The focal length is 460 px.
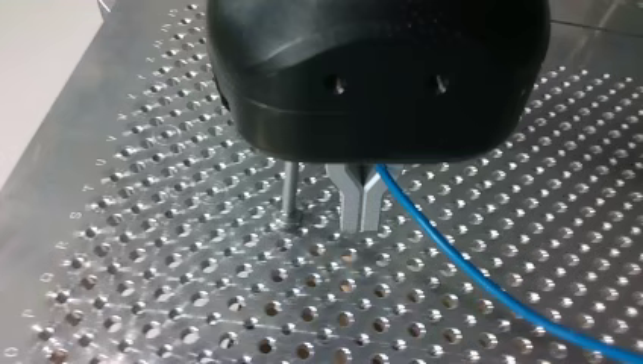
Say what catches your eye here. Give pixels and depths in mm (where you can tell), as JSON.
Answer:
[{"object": "thin post", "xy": [290, 191], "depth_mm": 260}, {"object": "blue cable", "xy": [472, 276]}]

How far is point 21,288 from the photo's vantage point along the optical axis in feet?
0.81

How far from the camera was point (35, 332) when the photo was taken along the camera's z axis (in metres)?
0.23

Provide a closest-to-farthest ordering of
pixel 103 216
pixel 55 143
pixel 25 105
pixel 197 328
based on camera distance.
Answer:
pixel 197 328 → pixel 103 216 → pixel 55 143 → pixel 25 105

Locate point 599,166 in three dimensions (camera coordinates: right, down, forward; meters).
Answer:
(0.201, -0.022, 0.341)

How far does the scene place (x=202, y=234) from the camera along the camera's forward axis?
0.27m

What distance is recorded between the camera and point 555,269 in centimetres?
28.6

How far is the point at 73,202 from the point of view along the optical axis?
0.908 feet

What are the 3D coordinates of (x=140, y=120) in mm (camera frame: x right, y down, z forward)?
(-128, -52, 317)

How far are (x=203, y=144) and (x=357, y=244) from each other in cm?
12.4

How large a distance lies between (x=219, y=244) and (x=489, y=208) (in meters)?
0.18

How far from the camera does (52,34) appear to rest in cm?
37.9

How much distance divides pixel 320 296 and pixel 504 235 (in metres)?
0.13

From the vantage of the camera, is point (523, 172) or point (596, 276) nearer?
point (596, 276)

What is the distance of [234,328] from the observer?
0.25 m

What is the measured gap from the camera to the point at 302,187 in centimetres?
30.1

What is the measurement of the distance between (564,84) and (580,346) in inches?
9.06

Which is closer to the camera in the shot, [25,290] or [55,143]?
[25,290]
